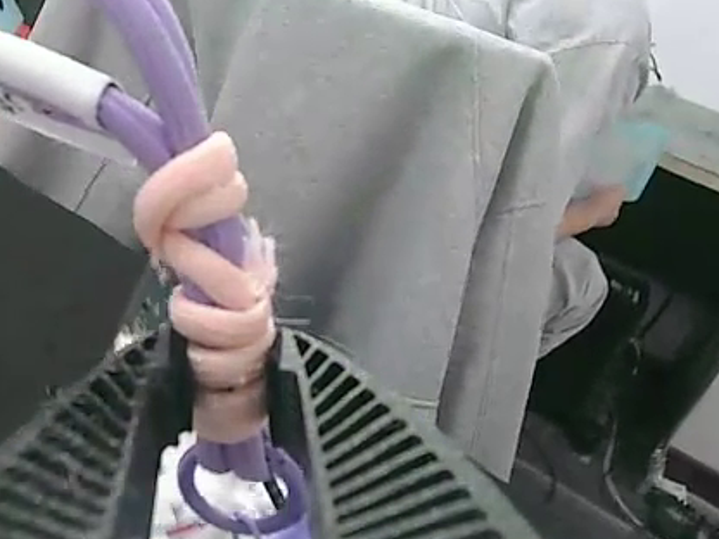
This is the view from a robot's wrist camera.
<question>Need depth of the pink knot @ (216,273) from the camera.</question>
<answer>around 11.8 cm</answer>
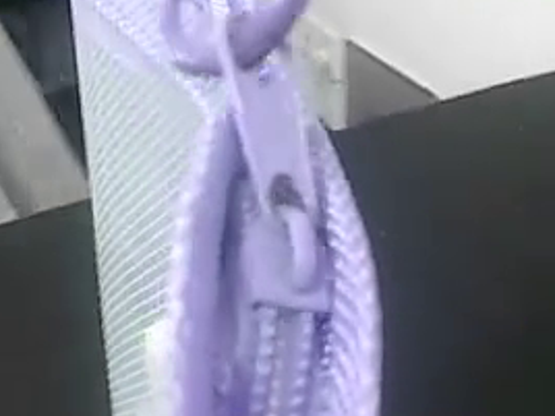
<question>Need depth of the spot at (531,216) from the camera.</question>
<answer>around 43.9 cm</answer>
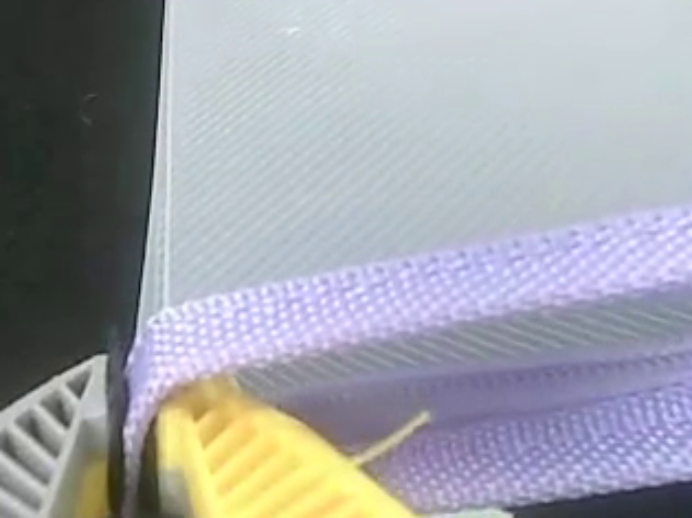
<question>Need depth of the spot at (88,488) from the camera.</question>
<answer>around 11.3 cm</answer>
